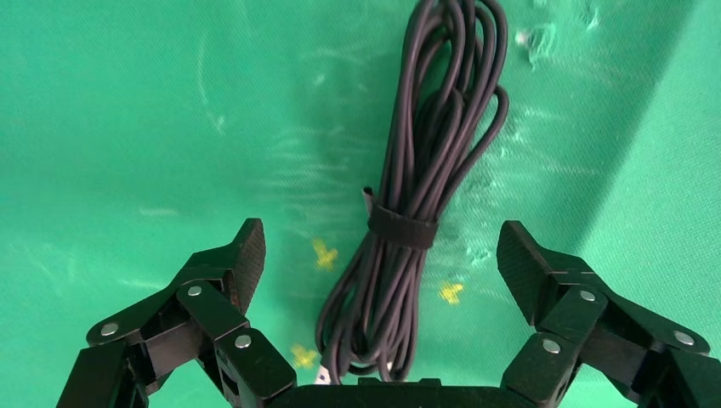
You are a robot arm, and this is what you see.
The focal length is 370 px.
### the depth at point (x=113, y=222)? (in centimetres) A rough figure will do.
19cm

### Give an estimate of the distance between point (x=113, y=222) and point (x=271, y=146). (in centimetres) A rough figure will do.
9cm

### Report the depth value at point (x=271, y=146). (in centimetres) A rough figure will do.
17cm

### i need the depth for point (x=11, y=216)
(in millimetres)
190mm

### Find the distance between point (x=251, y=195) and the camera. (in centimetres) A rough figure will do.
18cm

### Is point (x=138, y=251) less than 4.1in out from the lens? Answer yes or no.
no

